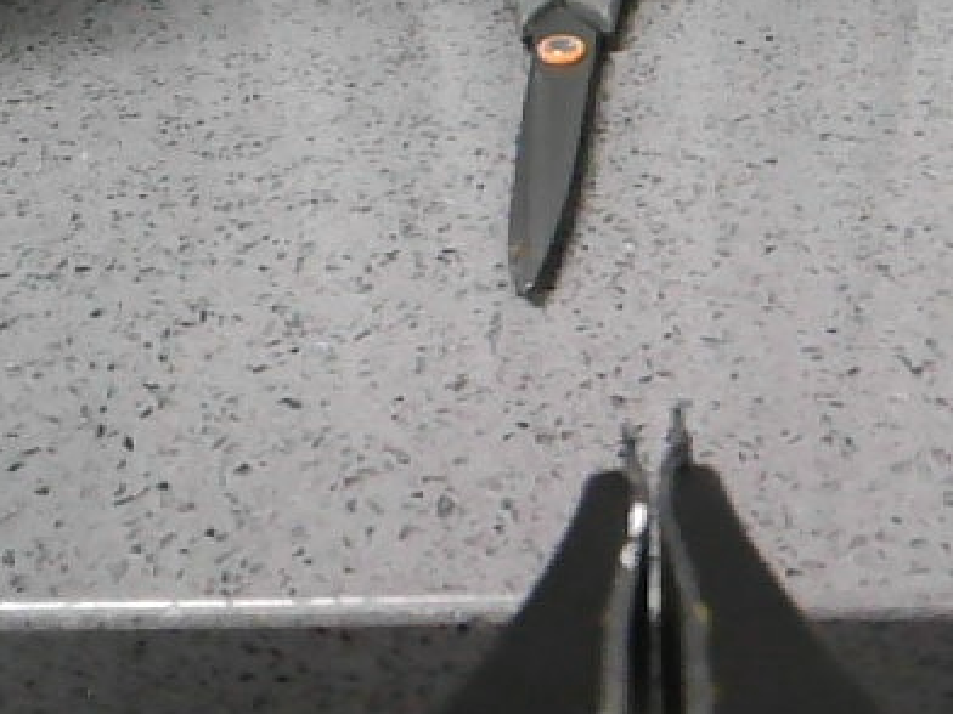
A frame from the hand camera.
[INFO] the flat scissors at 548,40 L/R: left
